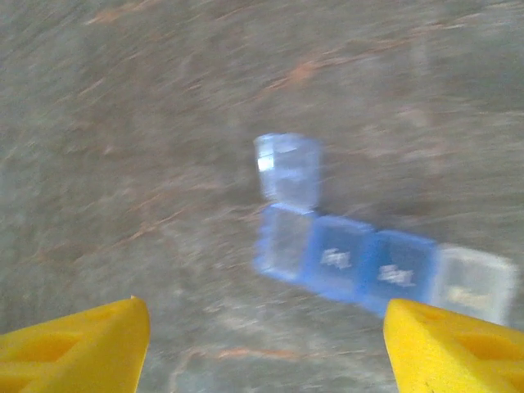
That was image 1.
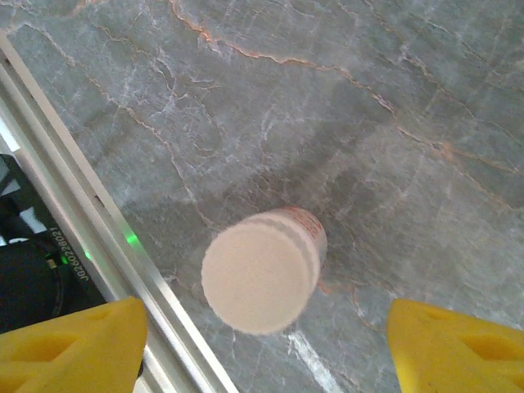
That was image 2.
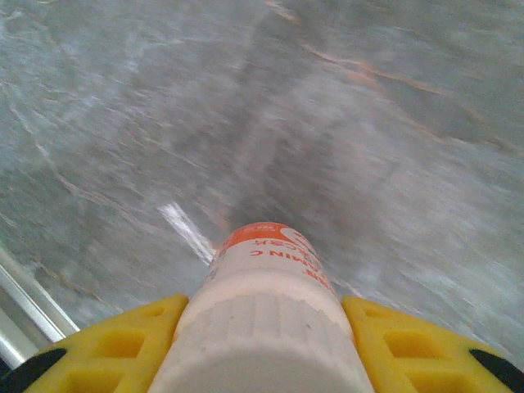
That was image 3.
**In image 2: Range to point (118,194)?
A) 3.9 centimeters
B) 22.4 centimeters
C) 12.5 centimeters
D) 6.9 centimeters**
B

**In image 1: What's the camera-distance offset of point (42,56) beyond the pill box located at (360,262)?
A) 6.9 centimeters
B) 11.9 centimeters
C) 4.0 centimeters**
B

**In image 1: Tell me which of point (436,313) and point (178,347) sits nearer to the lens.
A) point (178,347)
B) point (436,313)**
B

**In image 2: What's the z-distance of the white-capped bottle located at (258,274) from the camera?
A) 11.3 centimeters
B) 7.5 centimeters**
A

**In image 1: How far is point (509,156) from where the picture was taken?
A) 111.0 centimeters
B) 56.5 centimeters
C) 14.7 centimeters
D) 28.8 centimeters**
C

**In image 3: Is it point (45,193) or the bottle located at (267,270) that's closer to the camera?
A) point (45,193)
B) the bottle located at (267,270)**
B

